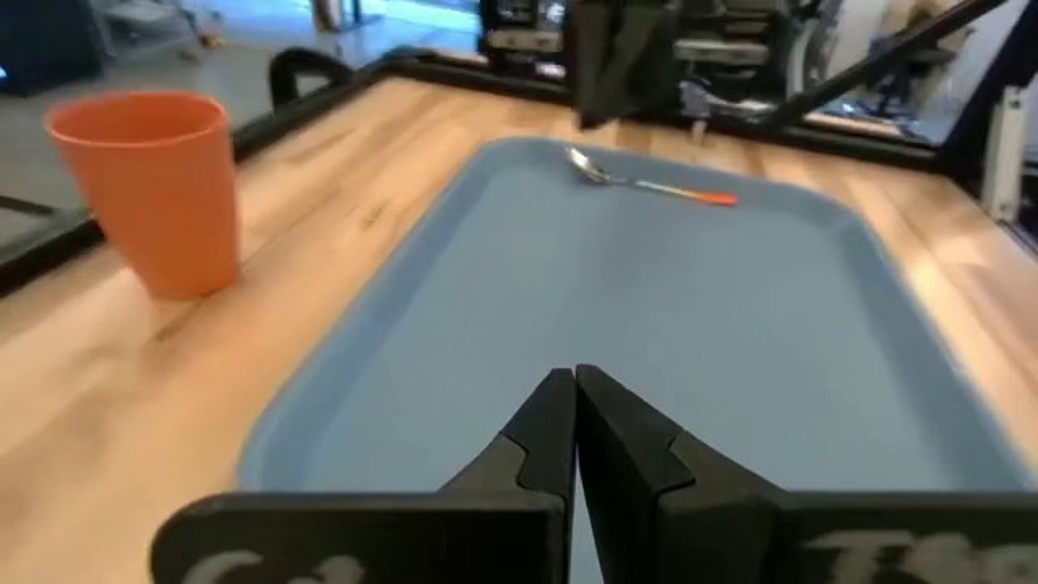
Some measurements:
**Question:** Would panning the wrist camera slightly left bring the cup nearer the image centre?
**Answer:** yes

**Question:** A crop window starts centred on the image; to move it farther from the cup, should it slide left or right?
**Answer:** right

